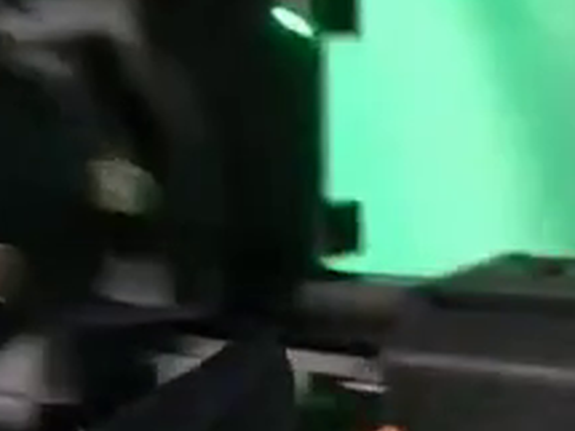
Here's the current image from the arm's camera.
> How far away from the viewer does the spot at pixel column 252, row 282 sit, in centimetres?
I'd estimate 13.9 cm.
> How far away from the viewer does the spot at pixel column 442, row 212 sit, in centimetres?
I'd estimate 39.2 cm.
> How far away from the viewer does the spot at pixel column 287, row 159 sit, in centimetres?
I'd estimate 14.2 cm.
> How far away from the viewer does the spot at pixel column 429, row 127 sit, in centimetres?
I'd estimate 42.1 cm.
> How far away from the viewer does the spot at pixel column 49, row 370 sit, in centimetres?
I'd estimate 14.5 cm.
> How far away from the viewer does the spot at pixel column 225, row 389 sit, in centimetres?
I'd estimate 8.8 cm.
